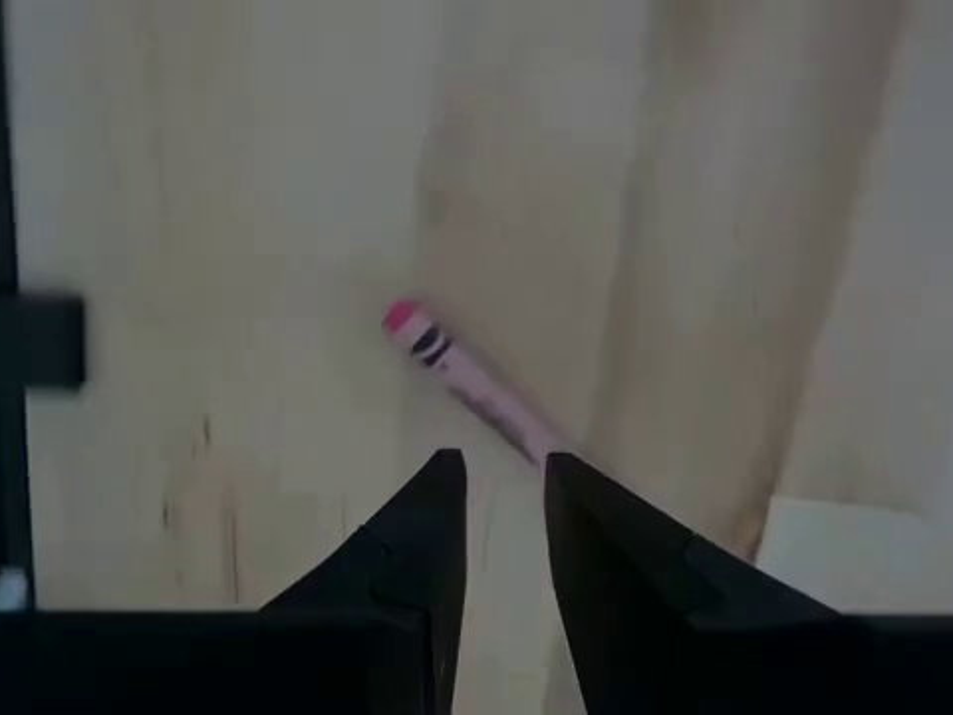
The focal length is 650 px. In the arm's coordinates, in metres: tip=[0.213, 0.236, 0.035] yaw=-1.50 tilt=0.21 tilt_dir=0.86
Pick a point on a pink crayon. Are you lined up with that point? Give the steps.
Pink crayon: pixel (425, 340)
Where the gripper would land: (523, 399)
Gap right in the picture: about -0.023 m
Gap up in the picture: about 0.014 m
Picture right, in the arm's axes = (cos(yaw), sin(yaw)) = (cos(-1.50), sin(-1.50)) = (0.071, -0.997)
Picture up, in the arm's axes = (-sin(yaw), cos(yaw)) = (0.997, 0.071)
Move = gap right * picture right + gap up * picture up = -0.023 * (0.071, -0.997) + 0.014 * (0.997, 0.071) = (0.012, 0.024) m
New position = tip + move = (0.213, 0.236) + (0.012, 0.024) = (0.225, 0.260) m
Distance to move = sqrt(0.012^2 + 0.024^2) = 0.027 m
Lined up (within 0.02 m)? 0.027 >= 0.02, so no
